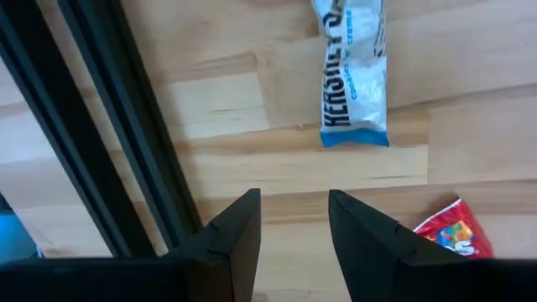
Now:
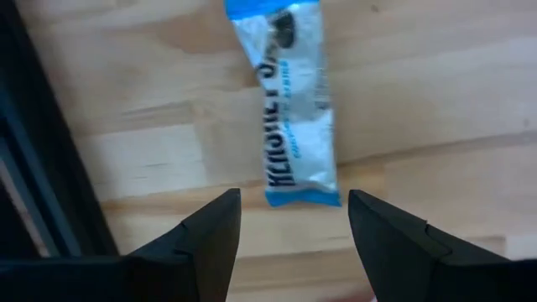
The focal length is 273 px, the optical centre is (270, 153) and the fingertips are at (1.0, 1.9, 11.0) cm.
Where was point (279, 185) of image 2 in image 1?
[335, 125]
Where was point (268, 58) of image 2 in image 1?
[335, 7]
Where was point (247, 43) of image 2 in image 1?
out of view
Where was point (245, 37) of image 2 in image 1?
out of view
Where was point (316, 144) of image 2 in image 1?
[371, 87]
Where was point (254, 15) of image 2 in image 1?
out of view
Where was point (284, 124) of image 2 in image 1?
[344, 69]
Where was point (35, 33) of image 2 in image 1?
out of view
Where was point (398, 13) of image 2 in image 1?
out of view
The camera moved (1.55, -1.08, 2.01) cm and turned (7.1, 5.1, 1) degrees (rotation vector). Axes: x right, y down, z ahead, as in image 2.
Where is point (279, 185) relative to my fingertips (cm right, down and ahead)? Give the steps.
In image 1: (335, 125)
Lens distortion: small
With the camera's turn undone = (335, 125) rotated by (-7.1, -5.1, -1) degrees = (309, 158)
Shift in x = 309 - 279 = 30 px
Pixels from centre = 309 - 270 = 39 px
Depth = (focal length * move right - pixels from centre * move ahead) / shift = (273 * 1.55 - 39 * 2.01) / 30 = (423.15 - 78.39) / 30 = 344.76 / 30 = 11.5 cm
Right of the camera = (x - centre x) * depth / focal length = (279 - 270) * 11.5 / 273 = 0.4 cm
Down from the camera = (y - centre y) * depth / focal length = (185 - 153) * 11.5 / 273 = 1.3 cm
Offset = (right, down, depth) - fingertips = (0.4, 1.3, 11.5) - (1.0, 1.9, 11.0) = (-0.6, -0.6, 0.5) cm
Would the fingertips close on that exact spot? maybe
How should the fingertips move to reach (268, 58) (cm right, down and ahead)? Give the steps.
In image 1: (335, 7)
Lens distortion: small
With the camera's turn undone = (335, 7) rotated by (-7.1, -5.1, -1) degrees = (305, 49)
Shift in x = 305 - 268 = 37 px
Pixels from centre = 305 - 270 = 35 px
Depth = (focal length * move right - pixels from centre * move ahead) / shift = (273 * 1.55 - 35 * 2.01) / 37 = (423.15 - 70.35) / 37 = 352.8 / 37 = 9.5 cm
Right of the camera = (x - centre x) * depth / focal length = (268 - 270) * 9.5 / 273 = -0.1 cm
Down from the camera = (y - centre y) * depth / focal length = (58 - 153) * 9.5 / 273 = -3.3 cm
Offset = (right, down, depth) - fingertips = (-0.1, -3.3, 9.5) - (1.0, 1.9, 11.0) = (-1.1, -5.2, -1.5) cm
Would the fingertips close on that exact spot? no
